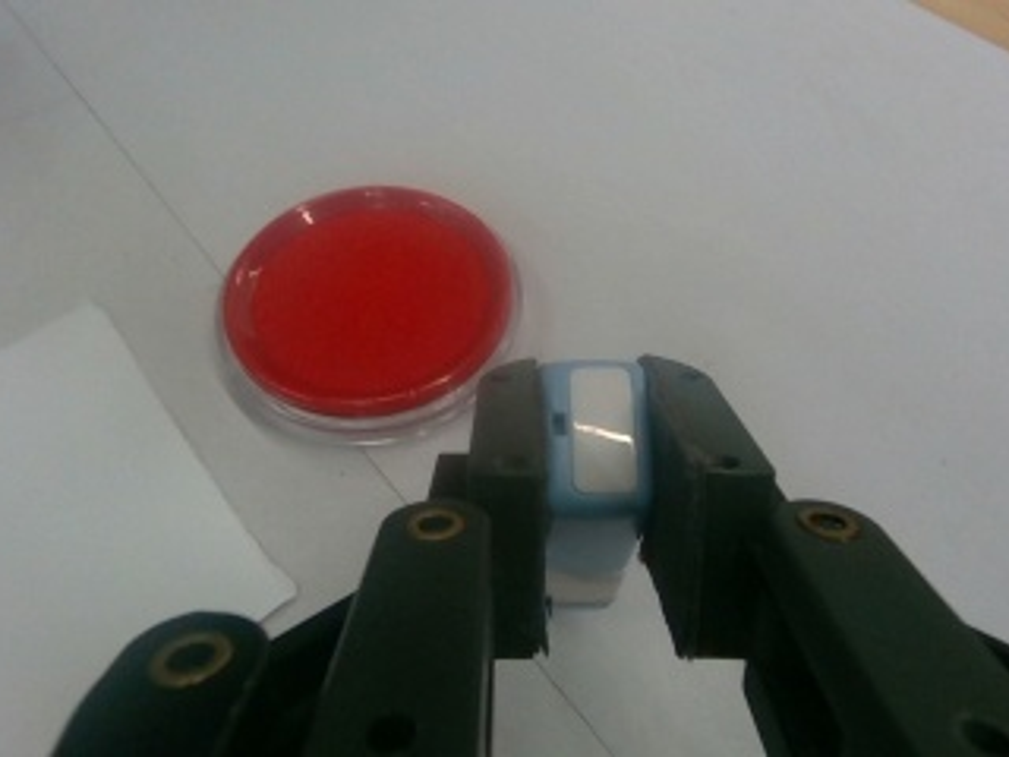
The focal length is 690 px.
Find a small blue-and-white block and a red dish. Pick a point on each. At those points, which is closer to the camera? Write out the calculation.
Small blue-and-white block: pixel (594, 430), depth ≈ 9.2 cm
Red dish: pixel (370, 307), depth ≈ 18.0 cm
Comparison: 9.2 < 18.0
Answer: small blue-and-white block
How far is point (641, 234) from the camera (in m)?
0.214
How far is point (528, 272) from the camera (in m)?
0.205
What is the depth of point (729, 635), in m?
0.078
